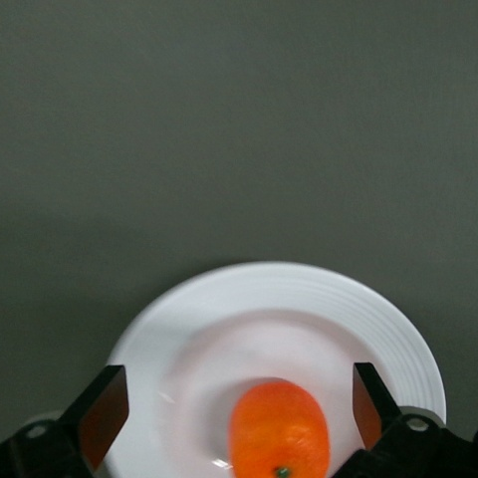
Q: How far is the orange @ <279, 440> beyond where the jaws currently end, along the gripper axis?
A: 4.3 cm.
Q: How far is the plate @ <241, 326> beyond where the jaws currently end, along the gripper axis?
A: 9.1 cm.
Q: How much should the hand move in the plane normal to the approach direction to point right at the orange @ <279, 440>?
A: 1.8 cm right, then 5.0 cm down.
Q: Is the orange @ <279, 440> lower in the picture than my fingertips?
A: Yes.
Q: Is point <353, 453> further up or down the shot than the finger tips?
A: Down.
